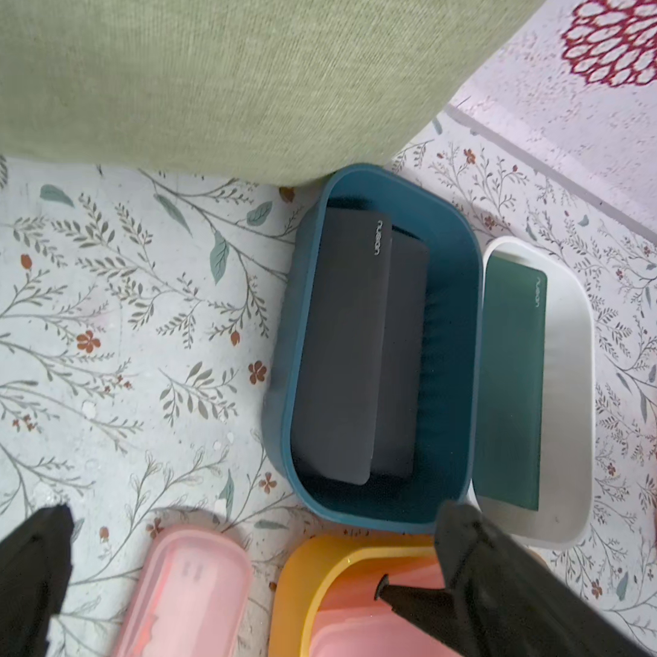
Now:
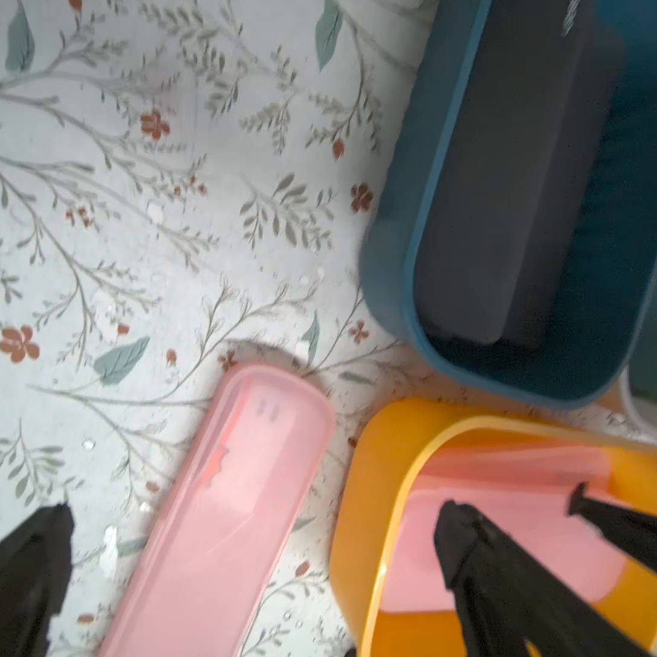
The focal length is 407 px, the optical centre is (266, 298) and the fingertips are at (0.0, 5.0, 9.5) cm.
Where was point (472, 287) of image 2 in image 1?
[342, 438]
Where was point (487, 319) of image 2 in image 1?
[356, 464]
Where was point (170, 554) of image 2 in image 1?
out of view
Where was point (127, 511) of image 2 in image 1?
out of view
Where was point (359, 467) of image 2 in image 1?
[278, 610]
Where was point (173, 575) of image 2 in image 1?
out of view
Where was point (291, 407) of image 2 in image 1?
[213, 563]
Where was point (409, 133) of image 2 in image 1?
[285, 324]
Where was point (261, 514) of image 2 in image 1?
out of view
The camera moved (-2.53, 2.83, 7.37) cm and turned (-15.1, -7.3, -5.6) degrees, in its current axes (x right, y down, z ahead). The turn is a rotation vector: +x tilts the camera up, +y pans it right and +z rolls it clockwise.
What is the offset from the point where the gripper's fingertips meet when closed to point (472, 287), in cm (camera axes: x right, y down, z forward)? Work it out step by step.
Same point in image 1: (342, 438)
Lens distortion: small
Corrected for the turn = (342, 438) rotated by (15.1, 7.3, 5.6) degrees = (383, 337)
Parallax in x = 383 − 472 = -89 px
Pixels from centre = 383 − 266 = 117 px
Depth = (focal length × move right − pixels from centre × move ahead) / parallax = (407 × (-2.53) − 117 × 7.37) / (-89) = (-1029.71 − 862.29) / (-89) = -1892 / (-89) = 21.3 cm
Right of the camera = (x − centre x) × depth / focal length = (472 − 266) × 21.3 / 407 = 10.8 cm
Down from the camera = (y − centre y) × depth / focal length = (287 − 298) × 21.3 / 407 = -0.6 cm
Offset = (right, down, depth) − fingertips = (10.8, -0.6, 21.3) − (0.0, 5.0, 9.5) = (10.8, -5.6, 11.8) cm
Between the fingers? no
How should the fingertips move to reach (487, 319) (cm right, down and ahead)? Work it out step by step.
Same point in image 1: (356, 464)
Lens distortion: small
Corrected for the turn = (356, 464) rotated by (15.1, 7.3, 5.6) degrees = (393, 362)
Parallax in x = 393 − 487 = -94 px
Pixels from centre = 393 − 266 = 127 px
Depth = (focal length × move right − pixels from centre × move ahead) / parallax = (407 × (-2.53) − 127 × 7.37) / (-94) = (-1029.71 − 935.99) / (-94) = -1965.7 / (-94) = 20.9 cm
Right of the camera = (x − centre x) × depth / focal length = (487 − 266) × 20.9 / 407 = 11.3 cm
Down from the camera = (y − centre y) × depth / focal length = (319 − 298) × 20.9 / 407 = 1.1 cm
Offset = (right, down, depth) − fingertips = (11.3, 1.1, 20.9) − (0.0, 5.0, 9.5) = (11.3, -3.9, 11.4) cm
Between the fingers? no
